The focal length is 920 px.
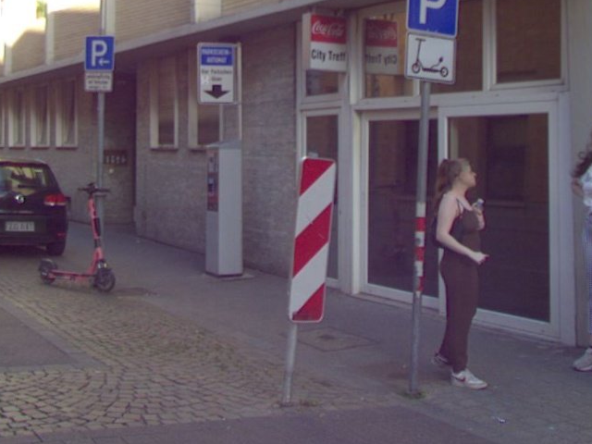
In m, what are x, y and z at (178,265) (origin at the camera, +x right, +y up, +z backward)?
(-1.64, -0.57, -12.75)

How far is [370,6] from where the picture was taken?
32.5ft

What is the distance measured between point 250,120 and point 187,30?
5.52 ft

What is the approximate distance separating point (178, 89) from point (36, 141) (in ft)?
27.7

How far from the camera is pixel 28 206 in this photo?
1317 centimetres

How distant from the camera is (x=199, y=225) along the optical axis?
1389cm

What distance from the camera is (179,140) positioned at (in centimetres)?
1451

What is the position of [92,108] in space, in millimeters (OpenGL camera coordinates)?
(-4155, 2231, -18353)

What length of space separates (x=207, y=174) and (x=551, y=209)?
257 inches

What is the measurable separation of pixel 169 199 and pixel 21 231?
2751 millimetres

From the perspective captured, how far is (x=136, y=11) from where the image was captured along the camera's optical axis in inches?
581

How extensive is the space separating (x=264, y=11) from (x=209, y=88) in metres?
3.14

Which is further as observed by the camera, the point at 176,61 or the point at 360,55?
the point at 176,61

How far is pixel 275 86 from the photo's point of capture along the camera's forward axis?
11510 millimetres

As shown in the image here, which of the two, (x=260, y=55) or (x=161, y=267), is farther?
(x=161, y=267)

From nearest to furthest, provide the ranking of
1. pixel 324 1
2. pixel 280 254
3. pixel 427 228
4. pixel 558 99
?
pixel 427 228
pixel 558 99
pixel 324 1
pixel 280 254

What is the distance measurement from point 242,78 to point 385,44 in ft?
6.75

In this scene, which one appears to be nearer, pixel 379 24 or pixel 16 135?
pixel 379 24

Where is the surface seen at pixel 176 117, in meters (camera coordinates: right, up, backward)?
(-1.97, 1.64, -14.89)

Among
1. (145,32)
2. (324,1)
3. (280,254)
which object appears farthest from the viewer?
(145,32)

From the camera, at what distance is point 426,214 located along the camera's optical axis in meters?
6.36

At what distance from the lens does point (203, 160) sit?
13.6 m

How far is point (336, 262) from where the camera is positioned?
10636 millimetres
